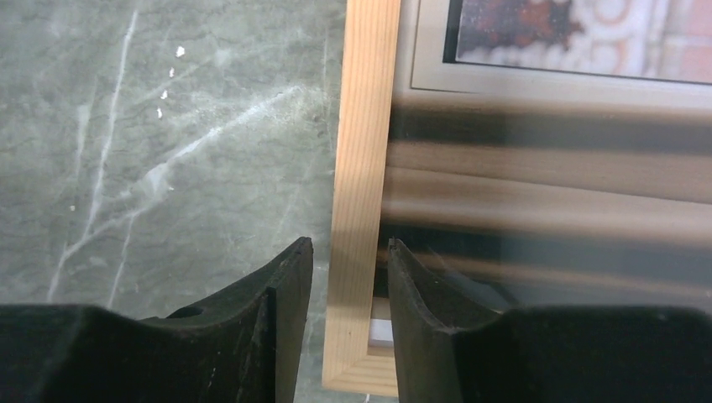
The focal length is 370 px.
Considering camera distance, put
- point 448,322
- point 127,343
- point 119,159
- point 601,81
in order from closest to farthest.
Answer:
point 127,343
point 448,322
point 601,81
point 119,159

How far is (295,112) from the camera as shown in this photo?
164mm

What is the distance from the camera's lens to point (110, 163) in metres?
0.172

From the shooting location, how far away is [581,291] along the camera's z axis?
0.546 feet

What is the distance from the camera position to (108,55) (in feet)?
0.531

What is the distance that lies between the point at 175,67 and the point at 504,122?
0.146 meters

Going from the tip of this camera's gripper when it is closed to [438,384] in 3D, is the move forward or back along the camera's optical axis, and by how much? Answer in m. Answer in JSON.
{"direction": "back", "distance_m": 0.091}

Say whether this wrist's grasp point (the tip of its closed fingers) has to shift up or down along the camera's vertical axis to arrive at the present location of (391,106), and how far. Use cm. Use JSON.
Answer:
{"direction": "up", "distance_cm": 5.8}

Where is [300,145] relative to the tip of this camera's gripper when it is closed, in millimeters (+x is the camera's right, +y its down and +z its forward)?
(-23, -44, 18)

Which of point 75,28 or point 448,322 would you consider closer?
point 448,322

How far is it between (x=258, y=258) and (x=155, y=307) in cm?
6.3

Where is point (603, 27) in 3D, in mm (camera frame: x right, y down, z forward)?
(95, -68, 142)

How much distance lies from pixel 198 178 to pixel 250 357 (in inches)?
4.90

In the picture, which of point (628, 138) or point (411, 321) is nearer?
point (411, 321)

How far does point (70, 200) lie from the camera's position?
0.177m

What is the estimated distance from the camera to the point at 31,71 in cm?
16.5

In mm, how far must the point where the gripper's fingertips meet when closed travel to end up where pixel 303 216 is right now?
35

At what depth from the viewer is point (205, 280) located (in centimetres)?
18.3

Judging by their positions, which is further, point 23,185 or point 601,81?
point 23,185

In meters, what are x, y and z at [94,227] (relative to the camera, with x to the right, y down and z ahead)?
(-0.133, 0.014, 0.179)

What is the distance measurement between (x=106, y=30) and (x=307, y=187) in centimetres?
11.3

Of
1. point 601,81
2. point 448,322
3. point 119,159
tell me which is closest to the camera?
point 448,322

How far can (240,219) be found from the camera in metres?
0.176

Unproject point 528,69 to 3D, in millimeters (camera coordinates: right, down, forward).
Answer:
(68, -53, 148)

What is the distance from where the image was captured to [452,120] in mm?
154

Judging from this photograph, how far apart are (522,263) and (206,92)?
163 millimetres

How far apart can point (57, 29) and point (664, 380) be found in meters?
0.226
